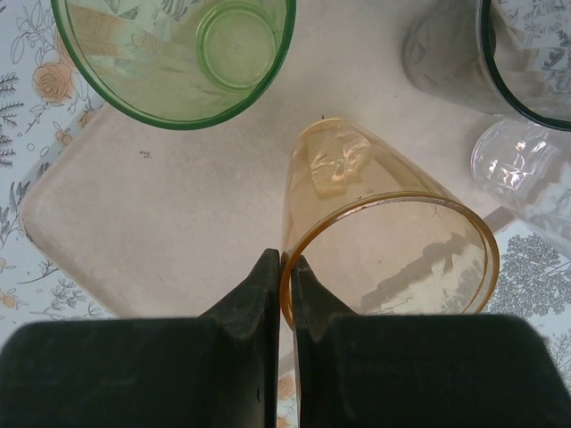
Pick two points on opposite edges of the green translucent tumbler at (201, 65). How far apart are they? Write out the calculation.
Real size ≈ 7.3 cm
Opposite edges: (75, 65), (281, 65)
Size in pixels = 281 − 75 = 206 px
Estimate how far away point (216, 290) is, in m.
0.313
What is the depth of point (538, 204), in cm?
27.6
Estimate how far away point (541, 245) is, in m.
0.288
